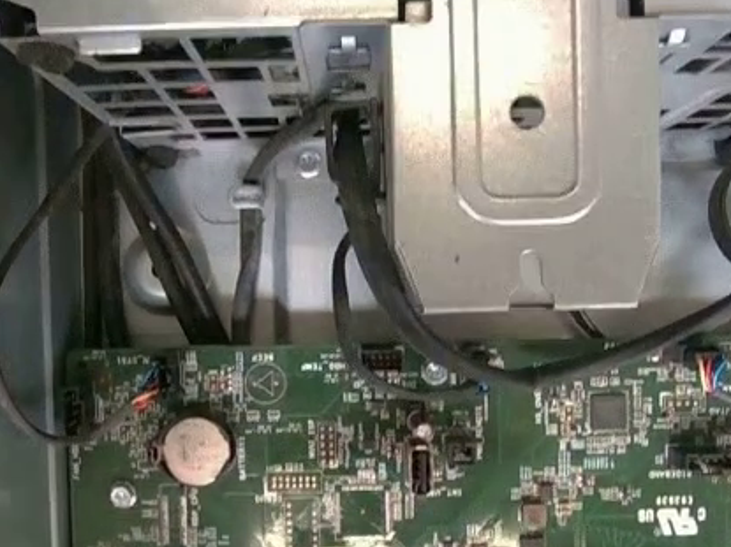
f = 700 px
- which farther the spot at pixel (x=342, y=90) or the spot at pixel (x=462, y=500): spot at pixel (x=462, y=500)
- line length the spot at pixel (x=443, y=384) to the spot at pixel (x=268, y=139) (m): 0.091
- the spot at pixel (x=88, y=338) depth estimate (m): 0.215
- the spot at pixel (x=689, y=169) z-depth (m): 0.228
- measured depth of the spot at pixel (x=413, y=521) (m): 0.205
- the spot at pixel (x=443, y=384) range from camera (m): 0.207
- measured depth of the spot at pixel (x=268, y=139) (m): 0.217
